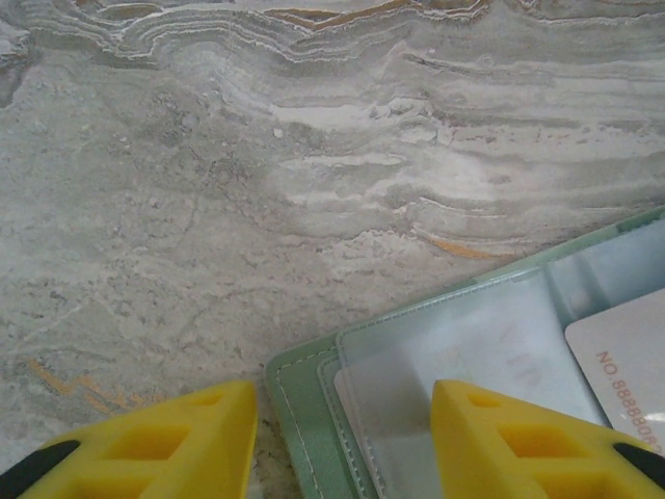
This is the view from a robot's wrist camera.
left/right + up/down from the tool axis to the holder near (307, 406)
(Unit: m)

Move 0.008 meters to the left and 0.002 meters down to align with the holder near (307, 406).

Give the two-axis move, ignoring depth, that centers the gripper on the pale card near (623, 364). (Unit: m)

Shift 0.068 meters to the right and 0.004 meters up.

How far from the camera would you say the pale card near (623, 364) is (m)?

Roughly 0.098 meters.

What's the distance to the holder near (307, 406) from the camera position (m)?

Roughly 0.095 meters from the viewpoint.

